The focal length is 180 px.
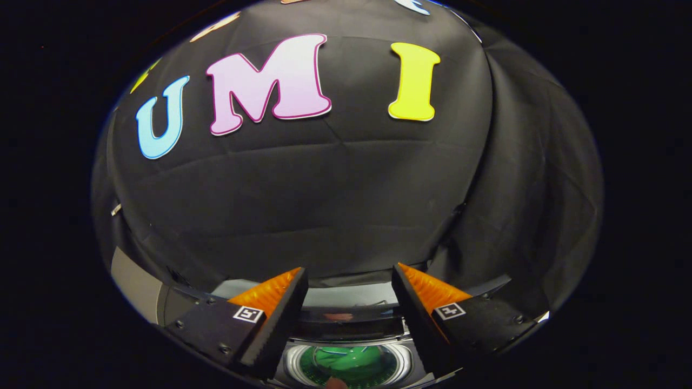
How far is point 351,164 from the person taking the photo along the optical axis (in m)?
0.506

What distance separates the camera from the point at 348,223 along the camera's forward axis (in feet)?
2.077

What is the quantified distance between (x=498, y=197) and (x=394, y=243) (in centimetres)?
49.6

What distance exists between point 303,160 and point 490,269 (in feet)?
2.796

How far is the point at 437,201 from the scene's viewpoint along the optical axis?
0.645 meters

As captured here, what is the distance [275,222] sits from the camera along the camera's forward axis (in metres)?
0.585

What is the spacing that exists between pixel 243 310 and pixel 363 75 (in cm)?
53.1

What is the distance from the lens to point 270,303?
86mm

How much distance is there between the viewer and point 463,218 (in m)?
0.679

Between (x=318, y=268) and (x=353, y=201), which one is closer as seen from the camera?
(x=353, y=201)

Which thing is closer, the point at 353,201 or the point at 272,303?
the point at 272,303

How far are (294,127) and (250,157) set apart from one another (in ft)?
0.528

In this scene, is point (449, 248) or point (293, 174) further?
point (449, 248)

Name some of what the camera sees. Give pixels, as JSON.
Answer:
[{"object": "pale grey panel", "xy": [134, 280]}, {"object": "washing machine", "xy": [348, 323]}]

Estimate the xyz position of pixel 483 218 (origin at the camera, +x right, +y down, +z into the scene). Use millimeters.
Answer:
(545, 76, 567)

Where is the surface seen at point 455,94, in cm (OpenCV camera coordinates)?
(34.1, -39.5, 38.7)

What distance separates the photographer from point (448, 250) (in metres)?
0.777

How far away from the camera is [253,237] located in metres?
0.609
